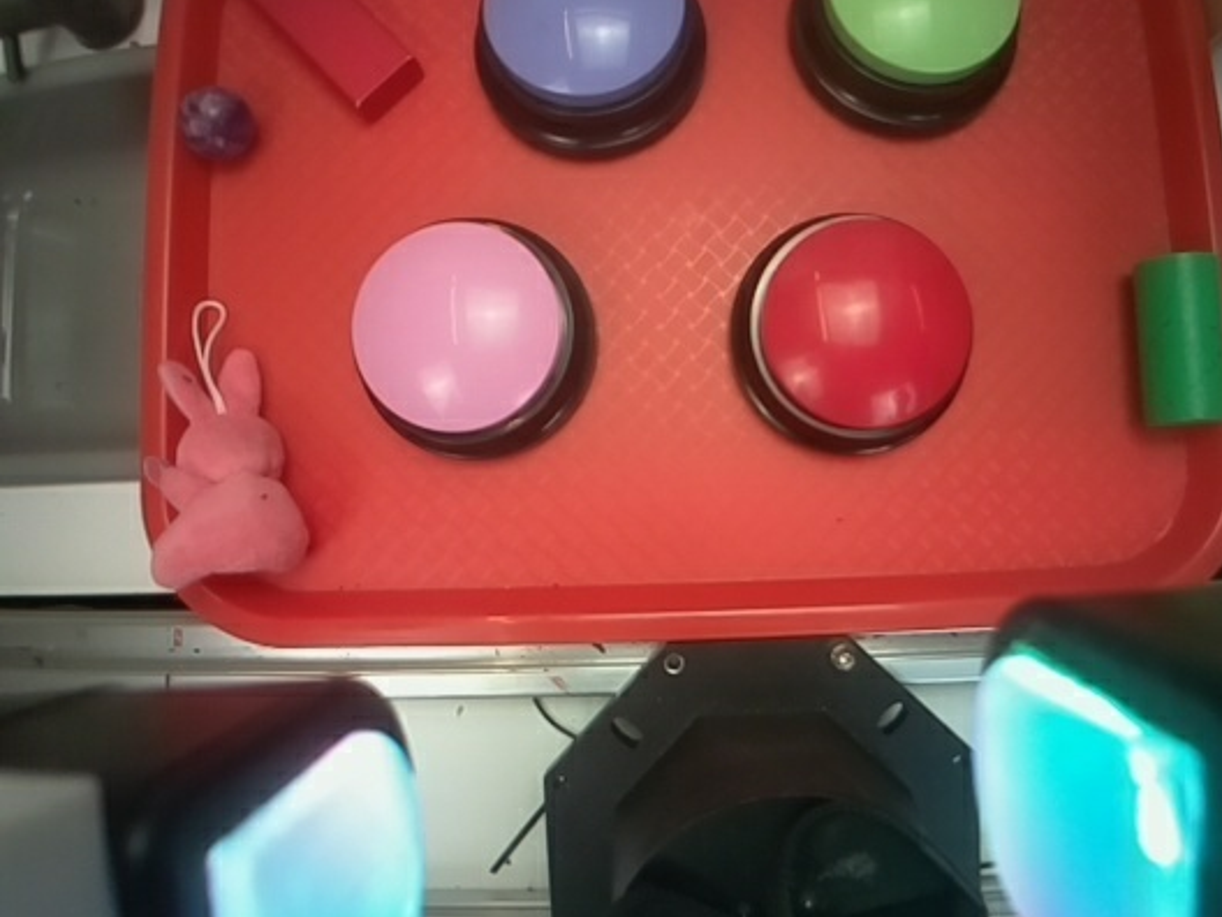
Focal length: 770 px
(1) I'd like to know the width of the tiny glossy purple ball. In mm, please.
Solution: The real-world width of the tiny glossy purple ball is close to 25 millimeters.
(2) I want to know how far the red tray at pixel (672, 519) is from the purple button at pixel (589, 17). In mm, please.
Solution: The real-world distance between the red tray and the purple button is approximately 178 millimeters.
